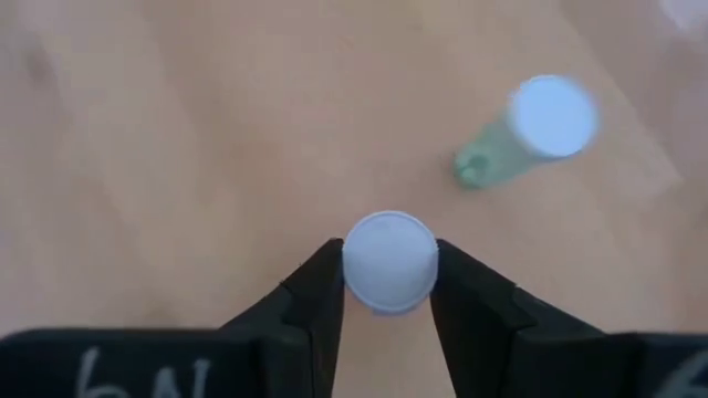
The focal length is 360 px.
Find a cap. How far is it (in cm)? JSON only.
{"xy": [389, 250], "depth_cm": 9.5}
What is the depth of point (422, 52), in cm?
18.0
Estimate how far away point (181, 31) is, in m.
0.175
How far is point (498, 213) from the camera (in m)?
0.168
